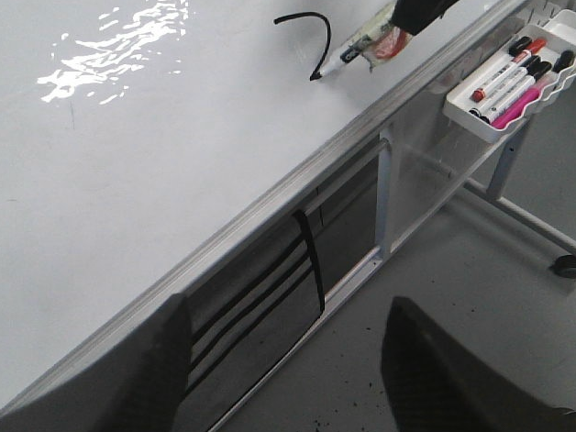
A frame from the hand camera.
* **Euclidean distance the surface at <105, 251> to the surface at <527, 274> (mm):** 1141
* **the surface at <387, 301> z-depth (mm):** 1173
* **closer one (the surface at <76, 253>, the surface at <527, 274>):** surface at <76, 253>
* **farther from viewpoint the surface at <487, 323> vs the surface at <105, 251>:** surface at <487, 323>
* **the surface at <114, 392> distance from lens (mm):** 70
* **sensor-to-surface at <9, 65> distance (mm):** 262
